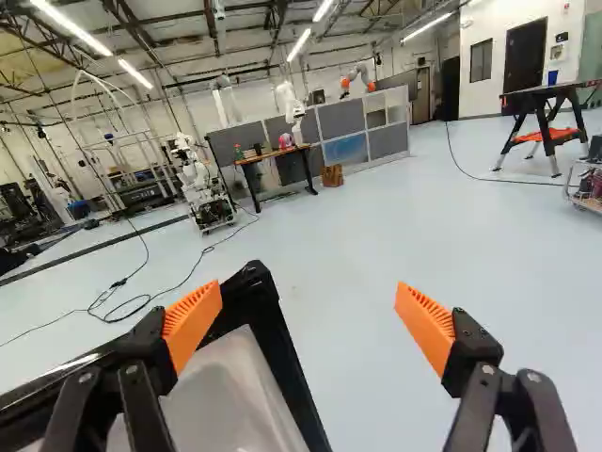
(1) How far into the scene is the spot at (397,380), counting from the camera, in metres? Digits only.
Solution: 0.846
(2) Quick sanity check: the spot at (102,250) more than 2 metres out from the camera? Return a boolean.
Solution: True
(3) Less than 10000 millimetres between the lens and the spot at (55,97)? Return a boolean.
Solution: True
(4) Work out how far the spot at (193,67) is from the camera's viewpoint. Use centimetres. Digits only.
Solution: 652.4
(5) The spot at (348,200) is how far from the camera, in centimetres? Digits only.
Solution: 290.5
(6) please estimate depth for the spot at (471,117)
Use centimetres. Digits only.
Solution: 742.6
